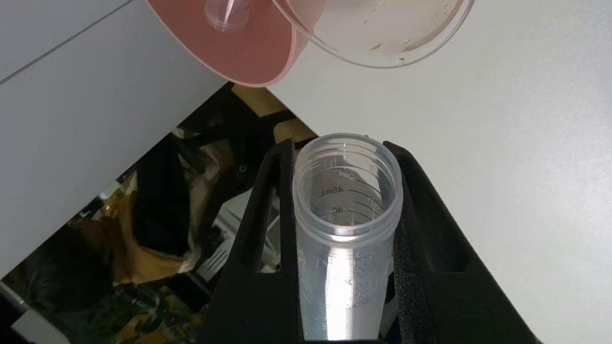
(1) Work out how far the surface at (545, 112) is from the pink bowl @ (210, 40). Use cm. Leave out the unit.
Solution: 22.7
(2) quick check: the pink bowl @ (210, 40) or the surface at (557, 341) closer to cam?
Solution: pink bowl @ (210, 40)
(3) How far away from the viewer does the surface at (507, 123) sit? Use cm. Leave out the unit.
Solution: 24.5
(4) Please tell me the depth of the surface at (484, 94) as seen from the camera. Use cm. Leave out the unit.
Solution: 24.2
(5) How far away does the surface at (528, 98) sit from the point where this was shot? Use cm. Leave out the unit.
Solution: 22.3
(6) How far are the surface at (557, 341) and the surface at (507, 123) from each other? Use cm. Leave out the unit.
Solution: 28.6
(7) Which one is more distant from the lens: the surface at (545, 112) or the surface at (383, 234)?
Solution: surface at (545, 112)
